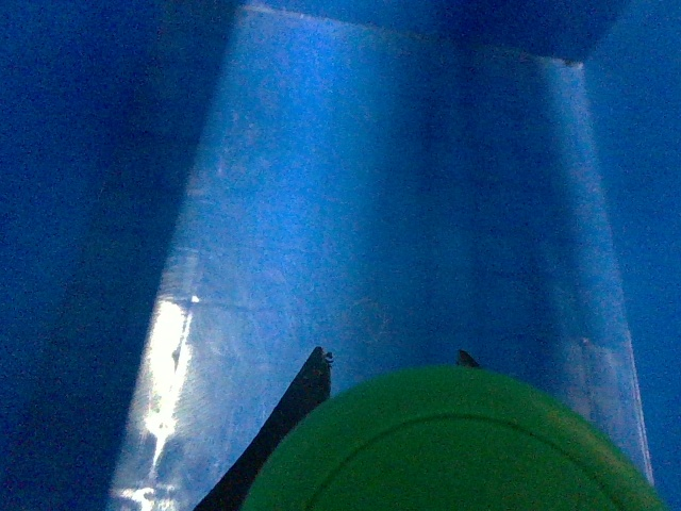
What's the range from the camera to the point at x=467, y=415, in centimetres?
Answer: 6.4 cm, roughly.
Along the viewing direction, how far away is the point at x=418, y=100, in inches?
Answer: Roughly 11.9 in.
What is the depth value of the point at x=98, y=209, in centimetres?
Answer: Approximately 24.7 cm.
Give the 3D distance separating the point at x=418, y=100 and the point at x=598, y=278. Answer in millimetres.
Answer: approx 170 mm
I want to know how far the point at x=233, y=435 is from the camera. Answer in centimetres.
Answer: Looks like 21.3 cm.
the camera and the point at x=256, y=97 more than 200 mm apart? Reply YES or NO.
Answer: YES
